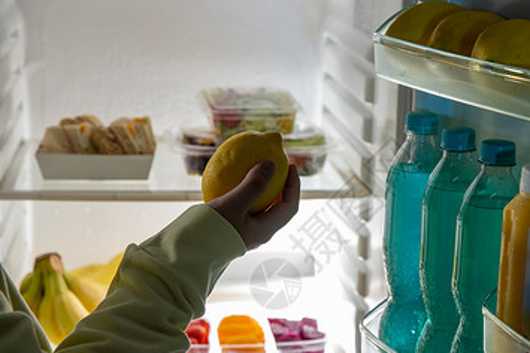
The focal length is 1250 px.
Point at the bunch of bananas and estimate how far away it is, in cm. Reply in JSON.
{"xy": [64, 292], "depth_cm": 164.0}
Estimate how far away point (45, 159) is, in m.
1.586
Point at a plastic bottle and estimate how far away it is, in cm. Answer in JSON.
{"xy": [478, 286], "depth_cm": 115.9}
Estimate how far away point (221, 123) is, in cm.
163.8
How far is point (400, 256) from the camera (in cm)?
128.1
